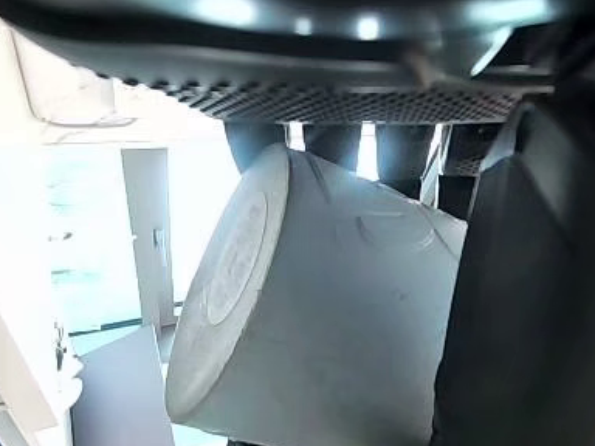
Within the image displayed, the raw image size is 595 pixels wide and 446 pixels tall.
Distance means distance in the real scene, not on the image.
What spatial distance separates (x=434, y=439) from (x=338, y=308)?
0.028 metres

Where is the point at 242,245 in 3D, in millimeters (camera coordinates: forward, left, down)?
(100, 11, 5)

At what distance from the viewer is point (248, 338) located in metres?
0.084

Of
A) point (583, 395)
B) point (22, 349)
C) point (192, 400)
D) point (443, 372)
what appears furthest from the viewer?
point (22, 349)

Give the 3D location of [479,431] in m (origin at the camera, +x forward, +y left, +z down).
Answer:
(0.058, -0.024, 0.028)

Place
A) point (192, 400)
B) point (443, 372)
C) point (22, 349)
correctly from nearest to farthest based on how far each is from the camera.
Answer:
1. point (443, 372)
2. point (192, 400)
3. point (22, 349)

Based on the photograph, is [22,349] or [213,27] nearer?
[213,27]

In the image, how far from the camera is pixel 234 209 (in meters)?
0.114

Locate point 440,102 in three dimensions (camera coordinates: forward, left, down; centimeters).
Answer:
(6.8, -2.1, -1.8)

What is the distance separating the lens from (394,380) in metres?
0.087

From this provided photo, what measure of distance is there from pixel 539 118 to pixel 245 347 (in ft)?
0.199

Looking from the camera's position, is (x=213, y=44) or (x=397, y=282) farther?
(x=397, y=282)

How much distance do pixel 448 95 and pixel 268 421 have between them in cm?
6.6

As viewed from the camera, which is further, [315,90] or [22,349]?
[22,349]

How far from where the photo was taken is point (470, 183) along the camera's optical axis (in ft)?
0.393

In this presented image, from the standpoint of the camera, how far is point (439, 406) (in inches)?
2.73

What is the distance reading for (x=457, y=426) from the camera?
0.204ft

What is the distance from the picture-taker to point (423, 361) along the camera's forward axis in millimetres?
88

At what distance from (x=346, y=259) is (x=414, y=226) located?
19 millimetres

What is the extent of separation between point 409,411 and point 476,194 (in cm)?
4.7

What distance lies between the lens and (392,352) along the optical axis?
8.8 centimetres

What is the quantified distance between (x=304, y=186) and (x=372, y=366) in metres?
0.038

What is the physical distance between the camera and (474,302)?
0.059 meters
